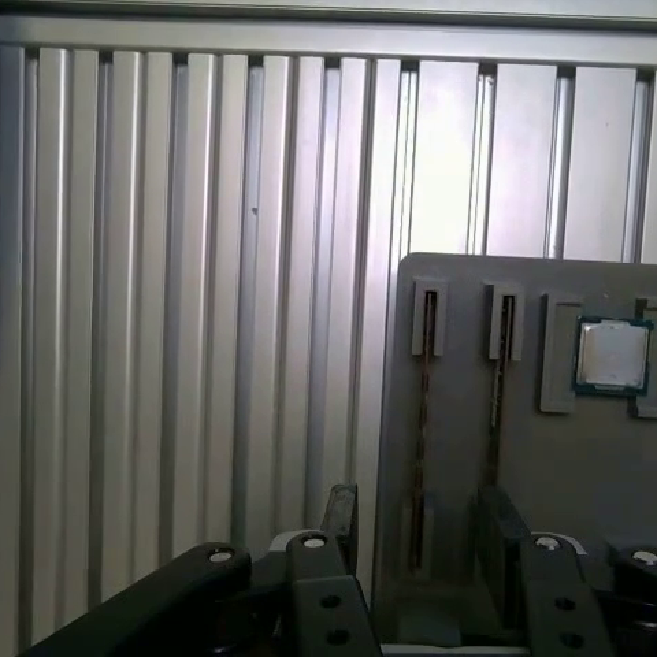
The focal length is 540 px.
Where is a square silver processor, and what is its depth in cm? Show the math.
Location: (612, 363)
Edge pixels: (610, 388), (615, 320)
Size in pixels = sqrt((615 - 610)^2 + (388 - 320)^2) = 68 px
True size: about 3.3 cm
Depth = focal length * true size / size in pixels = 540 * 3.3 / 68 = 26.2 cm
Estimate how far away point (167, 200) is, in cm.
28.2
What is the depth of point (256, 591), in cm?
10.0
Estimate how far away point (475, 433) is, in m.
0.273
